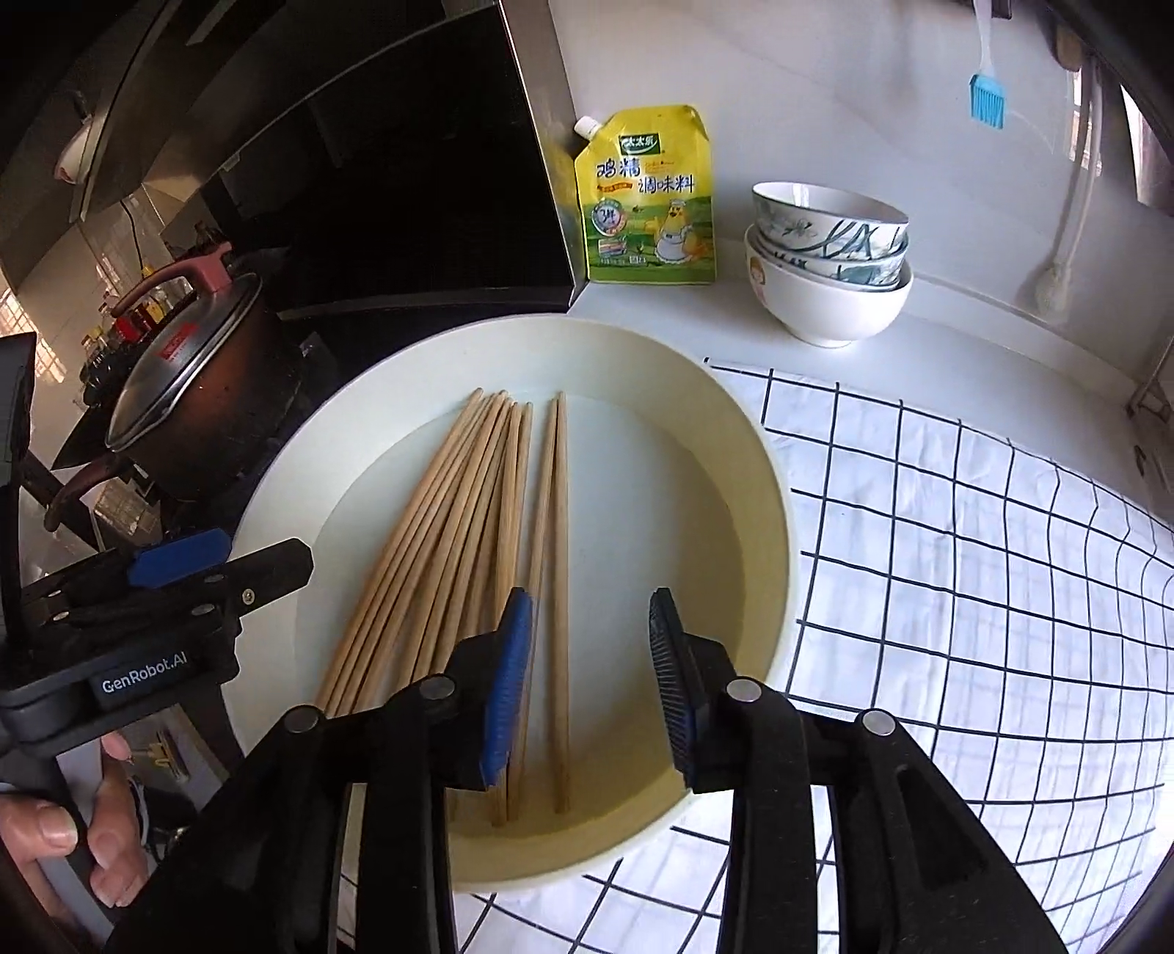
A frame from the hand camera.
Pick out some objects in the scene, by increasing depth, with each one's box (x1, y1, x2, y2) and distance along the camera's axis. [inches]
- blue silicone brush: [480, 587, 532, 785]; 3.1 in
- wooden chopstick: [394, 414, 506, 691]; 8.0 in
- white ceramic bowl: [753, 182, 908, 261]; 8.3 in
- wooden chopstick: [357, 392, 508, 709]; 8.5 in
- white ceramic bowl: [752, 225, 907, 288]; 8.9 in
- wooden chopstick: [506, 401, 557, 820]; 8.9 in
- white ceramic bowl: [225, 315, 798, 891]; 9.4 in
- wooden chopstick: [489, 404, 525, 826]; 9.7 in
- white ceramic bowl: [745, 226, 913, 348]; 10.3 in
- yellow seasoning pouch: [575, 105, 715, 284]; 12.8 in

